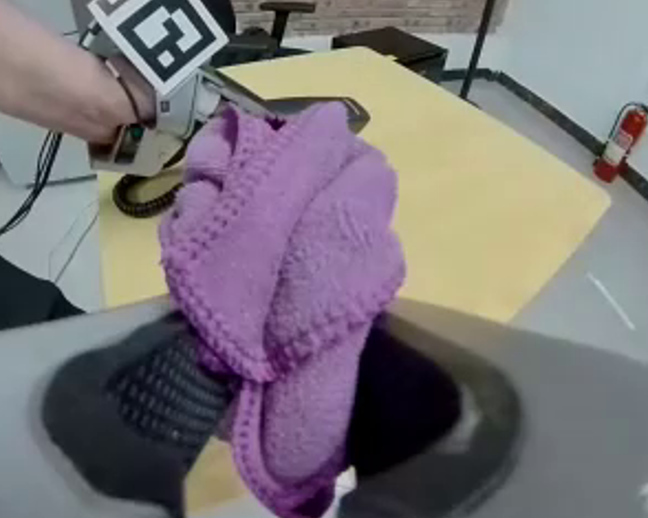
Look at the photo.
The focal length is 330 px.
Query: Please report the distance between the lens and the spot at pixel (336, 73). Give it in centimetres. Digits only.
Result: 57.4
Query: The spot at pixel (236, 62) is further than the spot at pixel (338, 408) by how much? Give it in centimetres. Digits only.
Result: 69.1
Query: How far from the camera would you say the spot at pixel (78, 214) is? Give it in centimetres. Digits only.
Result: 117.7
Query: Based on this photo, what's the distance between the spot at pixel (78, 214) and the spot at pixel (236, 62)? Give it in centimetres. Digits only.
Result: 95.9
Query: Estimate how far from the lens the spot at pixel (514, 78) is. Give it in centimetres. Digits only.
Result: 207.7
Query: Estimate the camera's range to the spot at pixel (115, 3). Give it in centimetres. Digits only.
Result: 14.7
